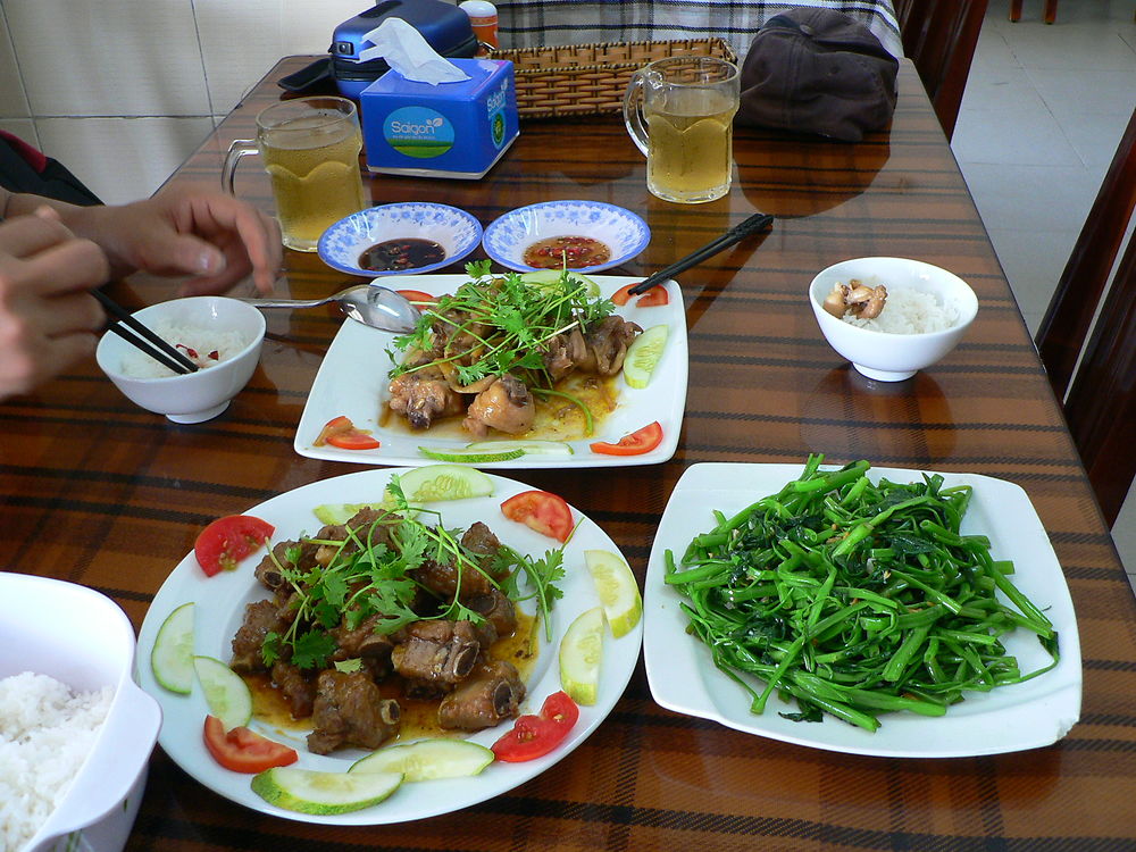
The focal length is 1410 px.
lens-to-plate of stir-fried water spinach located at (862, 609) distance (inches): 28.3
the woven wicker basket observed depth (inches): 53.0
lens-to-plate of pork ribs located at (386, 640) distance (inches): 28.3
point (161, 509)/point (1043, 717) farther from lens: point (161, 509)
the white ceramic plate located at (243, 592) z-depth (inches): 29.9
